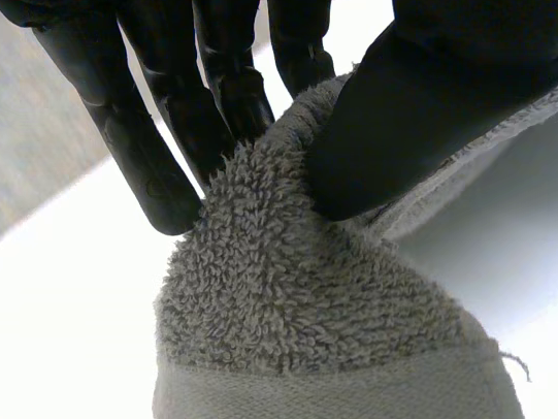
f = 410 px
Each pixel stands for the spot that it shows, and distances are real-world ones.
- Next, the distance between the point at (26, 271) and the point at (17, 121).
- Best guess: 24.2 cm.
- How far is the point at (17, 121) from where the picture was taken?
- Roughly 63.5 cm from the viewpoint.
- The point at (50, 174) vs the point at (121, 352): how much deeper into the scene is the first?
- Close to 32.9 cm.
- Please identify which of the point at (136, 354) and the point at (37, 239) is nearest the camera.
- The nearer one is the point at (136, 354).
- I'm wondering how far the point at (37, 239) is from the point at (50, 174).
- My estimate is 12.7 cm.
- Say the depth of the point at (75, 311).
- Roughly 43.8 cm.
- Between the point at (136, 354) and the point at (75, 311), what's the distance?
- 13.5 cm or so.
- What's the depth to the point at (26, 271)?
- Depth: 56.0 cm.
